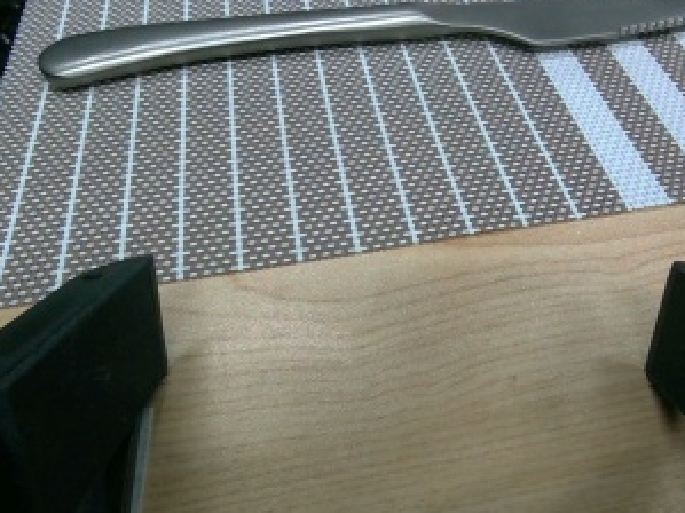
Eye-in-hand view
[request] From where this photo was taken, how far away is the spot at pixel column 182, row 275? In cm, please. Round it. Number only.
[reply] 11
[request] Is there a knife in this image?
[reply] Yes
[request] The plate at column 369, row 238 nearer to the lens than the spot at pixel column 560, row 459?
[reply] Plate not found
